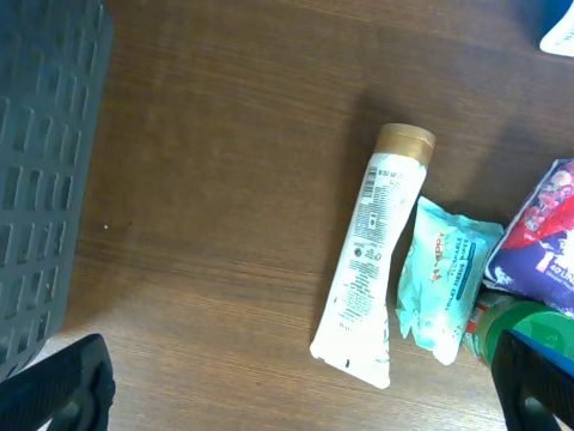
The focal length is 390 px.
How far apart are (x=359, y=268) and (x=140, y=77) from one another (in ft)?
0.87

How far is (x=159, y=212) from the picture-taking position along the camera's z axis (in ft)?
1.19

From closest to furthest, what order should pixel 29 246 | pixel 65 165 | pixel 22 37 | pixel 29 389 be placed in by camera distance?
pixel 29 389 < pixel 22 37 < pixel 29 246 < pixel 65 165

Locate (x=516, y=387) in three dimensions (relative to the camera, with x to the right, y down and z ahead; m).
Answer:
(0.048, 0.036, 0.079)

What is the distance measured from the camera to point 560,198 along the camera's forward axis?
30.1cm

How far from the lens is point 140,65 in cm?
36.7

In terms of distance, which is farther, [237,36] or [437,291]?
[237,36]

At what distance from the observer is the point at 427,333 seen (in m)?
0.32

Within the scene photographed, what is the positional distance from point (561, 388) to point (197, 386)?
0.35 meters

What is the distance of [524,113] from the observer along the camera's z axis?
0.35 m

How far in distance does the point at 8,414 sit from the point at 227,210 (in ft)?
0.96

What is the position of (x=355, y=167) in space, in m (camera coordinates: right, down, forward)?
(0.064, -0.045, 0.359)

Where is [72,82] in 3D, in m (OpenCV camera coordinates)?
(-0.162, -0.101, 0.299)

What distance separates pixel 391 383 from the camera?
1.162 feet

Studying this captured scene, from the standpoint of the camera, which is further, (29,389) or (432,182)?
(432,182)

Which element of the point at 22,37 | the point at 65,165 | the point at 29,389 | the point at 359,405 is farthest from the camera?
the point at 359,405

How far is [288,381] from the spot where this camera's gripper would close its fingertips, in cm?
28.8

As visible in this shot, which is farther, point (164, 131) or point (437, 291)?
point (164, 131)

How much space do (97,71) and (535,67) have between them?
15.74 inches

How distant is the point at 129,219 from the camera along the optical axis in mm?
364

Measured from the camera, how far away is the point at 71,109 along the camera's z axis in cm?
30.6

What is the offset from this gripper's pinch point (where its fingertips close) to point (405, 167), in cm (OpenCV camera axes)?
(9.3, -7.3, 21.5)

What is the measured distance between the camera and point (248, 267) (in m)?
0.36

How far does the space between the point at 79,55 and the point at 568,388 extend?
0.35m

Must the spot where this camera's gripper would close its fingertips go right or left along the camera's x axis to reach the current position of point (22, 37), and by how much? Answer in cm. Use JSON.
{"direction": "left", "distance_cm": 15.5}

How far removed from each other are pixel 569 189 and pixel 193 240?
32.3 centimetres

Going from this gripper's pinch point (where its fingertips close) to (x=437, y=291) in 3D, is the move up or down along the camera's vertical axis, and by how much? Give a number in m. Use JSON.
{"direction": "down", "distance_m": 0.029}
